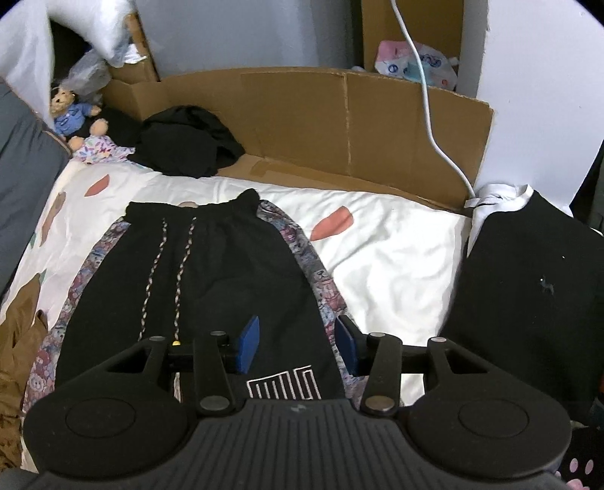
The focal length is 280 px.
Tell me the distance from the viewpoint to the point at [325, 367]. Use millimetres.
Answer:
It's about 312 millimetres away.
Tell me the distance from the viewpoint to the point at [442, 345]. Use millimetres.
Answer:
It's about 84 millimetres away.
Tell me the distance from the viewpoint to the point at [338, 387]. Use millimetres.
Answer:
It's about 293 millimetres away.
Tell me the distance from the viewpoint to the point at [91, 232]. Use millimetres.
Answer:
It's about 512 millimetres away.
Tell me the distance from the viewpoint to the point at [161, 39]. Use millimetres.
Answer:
It's about 479 millimetres away.
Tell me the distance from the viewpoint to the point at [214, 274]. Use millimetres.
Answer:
It's about 391 millimetres away.
